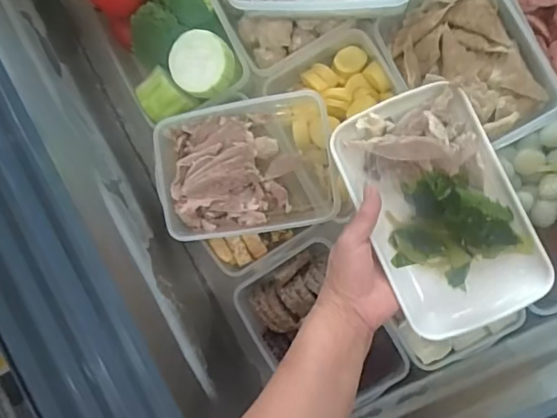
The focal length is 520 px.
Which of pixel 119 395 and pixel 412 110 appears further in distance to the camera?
pixel 412 110

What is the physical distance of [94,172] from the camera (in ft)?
1.69

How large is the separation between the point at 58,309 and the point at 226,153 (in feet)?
0.73

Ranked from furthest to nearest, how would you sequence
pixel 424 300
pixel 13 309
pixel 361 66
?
pixel 361 66 → pixel 424 300 → pixel 13 309

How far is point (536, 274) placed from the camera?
0.45m

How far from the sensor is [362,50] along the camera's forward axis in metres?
0.58

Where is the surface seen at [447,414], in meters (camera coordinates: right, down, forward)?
(0.144, 0.174, 0.444)

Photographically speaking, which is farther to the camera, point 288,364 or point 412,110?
point 412,110

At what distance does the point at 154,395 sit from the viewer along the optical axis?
0.43 meters

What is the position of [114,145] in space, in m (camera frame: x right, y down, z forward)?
(-0.187, -0.072, 0.593)

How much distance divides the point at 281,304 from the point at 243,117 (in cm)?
20.5

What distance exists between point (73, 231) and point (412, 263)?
0.30 meters

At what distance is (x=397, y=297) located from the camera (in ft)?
1.49

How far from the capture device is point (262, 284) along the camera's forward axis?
60.4 centimetres

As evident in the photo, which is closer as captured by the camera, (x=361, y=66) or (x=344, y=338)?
(x=344, y=338)

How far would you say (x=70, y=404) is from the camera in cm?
39.2

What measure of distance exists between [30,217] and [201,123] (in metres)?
0.20

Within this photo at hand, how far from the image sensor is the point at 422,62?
55.6 centimetres

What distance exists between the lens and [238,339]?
0.63 metres

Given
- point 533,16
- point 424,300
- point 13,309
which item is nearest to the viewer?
point 13,309

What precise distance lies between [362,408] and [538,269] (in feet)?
0.75

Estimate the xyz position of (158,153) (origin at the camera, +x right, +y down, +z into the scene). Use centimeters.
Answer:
(-12.3, -5.7, 53.4)

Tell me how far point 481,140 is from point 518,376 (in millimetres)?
211
